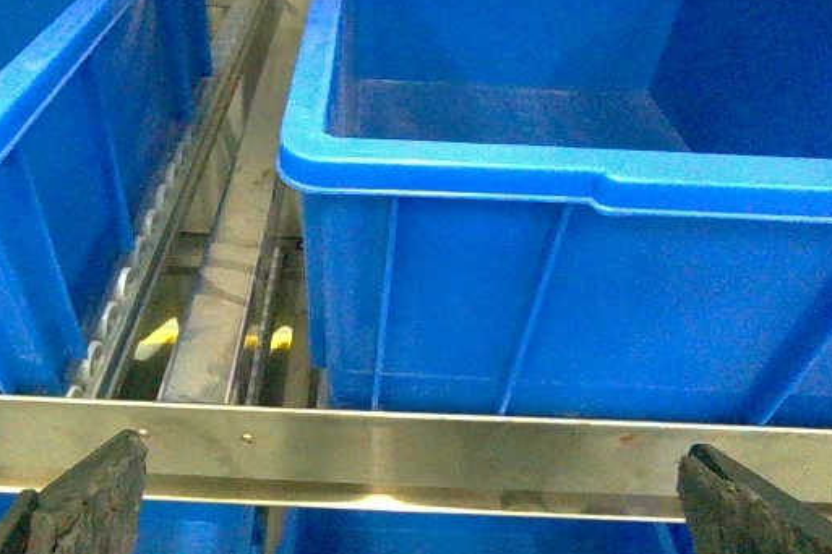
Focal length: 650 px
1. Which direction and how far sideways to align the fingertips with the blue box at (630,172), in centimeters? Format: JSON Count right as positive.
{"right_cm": 8.6}
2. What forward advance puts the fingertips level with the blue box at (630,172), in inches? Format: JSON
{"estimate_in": 5.2}
